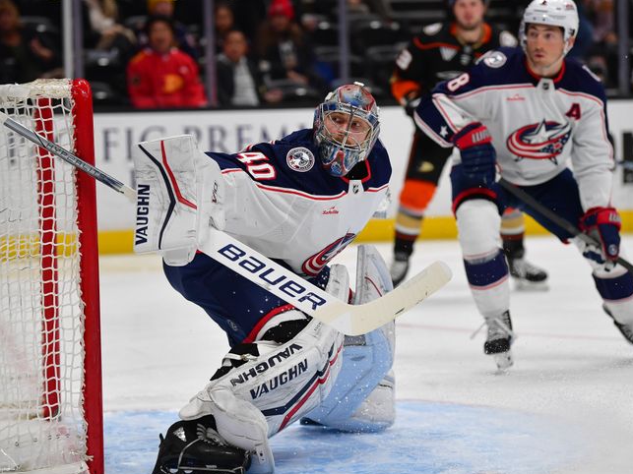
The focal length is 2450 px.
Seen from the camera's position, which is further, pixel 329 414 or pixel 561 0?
pixel 561 0

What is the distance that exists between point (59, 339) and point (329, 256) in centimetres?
78

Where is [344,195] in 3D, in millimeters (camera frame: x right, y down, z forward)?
(61, -92, 5384)

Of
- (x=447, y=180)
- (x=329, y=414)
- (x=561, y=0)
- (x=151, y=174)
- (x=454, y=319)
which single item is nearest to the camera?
(x=151, y=174)

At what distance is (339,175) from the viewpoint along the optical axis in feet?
17.5

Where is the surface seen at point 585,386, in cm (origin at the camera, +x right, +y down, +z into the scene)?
(76, 42, 688)

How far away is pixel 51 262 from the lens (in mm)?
5117

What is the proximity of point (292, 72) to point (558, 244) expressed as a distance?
214 centimetres

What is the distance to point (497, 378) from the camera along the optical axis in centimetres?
724

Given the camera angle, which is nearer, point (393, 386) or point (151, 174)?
point (151, 174)

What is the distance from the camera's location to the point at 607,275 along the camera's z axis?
7.69 m

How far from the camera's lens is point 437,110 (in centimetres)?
774

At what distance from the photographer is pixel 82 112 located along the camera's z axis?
480 centimetres

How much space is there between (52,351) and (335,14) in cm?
1059

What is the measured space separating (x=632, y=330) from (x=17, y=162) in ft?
9.29

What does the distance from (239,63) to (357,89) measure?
8862 mm

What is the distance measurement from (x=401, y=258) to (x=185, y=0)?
4.48m

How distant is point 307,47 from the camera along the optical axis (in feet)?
49.3

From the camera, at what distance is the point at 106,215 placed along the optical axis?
525 inches

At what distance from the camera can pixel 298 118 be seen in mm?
13760

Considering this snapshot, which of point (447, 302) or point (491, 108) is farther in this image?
point (447, 302)

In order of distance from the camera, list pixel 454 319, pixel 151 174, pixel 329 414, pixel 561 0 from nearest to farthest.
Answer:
pixel 151 174 < pixel 329 414 < pixel 561 0 < pixel 454 319

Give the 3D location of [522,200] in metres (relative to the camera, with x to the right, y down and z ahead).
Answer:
(0.66, -0.12, 7.85)
